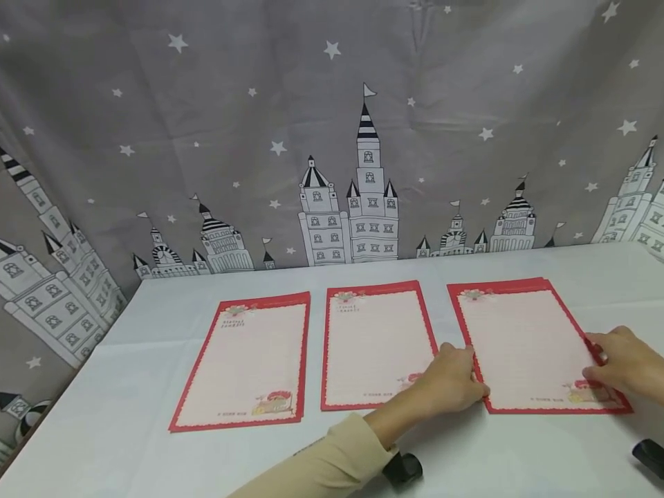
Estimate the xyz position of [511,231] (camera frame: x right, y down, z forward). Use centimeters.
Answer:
(35.7, -3.8, 64.4)

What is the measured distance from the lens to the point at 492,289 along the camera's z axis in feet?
1.89

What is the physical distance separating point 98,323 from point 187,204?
27.2cm

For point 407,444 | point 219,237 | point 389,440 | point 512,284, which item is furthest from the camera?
point 219,237

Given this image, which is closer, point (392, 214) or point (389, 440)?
point (389, 440)

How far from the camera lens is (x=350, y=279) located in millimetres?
639

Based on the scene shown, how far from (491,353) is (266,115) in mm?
528

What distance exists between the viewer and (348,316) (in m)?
0.56

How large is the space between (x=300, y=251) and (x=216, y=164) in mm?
236

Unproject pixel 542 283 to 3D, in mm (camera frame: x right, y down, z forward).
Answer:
(369, 68, 563)

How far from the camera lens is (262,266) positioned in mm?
714

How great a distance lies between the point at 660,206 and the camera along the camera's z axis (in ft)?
1.86

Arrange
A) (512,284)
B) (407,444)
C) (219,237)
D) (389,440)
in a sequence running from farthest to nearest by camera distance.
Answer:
(219,237), (512,284), (407,444), (389,440)

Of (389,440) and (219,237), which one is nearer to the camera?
(389,440)

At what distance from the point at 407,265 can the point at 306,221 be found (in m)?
0.22

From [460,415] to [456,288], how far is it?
0.801 feet

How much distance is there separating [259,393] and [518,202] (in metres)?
0.56

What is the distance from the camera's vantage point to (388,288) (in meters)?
0.61

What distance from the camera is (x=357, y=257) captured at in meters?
0.69

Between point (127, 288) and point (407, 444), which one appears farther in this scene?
point (127, 288)

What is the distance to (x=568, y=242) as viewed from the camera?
2.098ft

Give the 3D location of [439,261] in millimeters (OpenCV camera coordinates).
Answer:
(217, 27, 659)

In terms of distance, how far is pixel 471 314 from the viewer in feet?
1.76
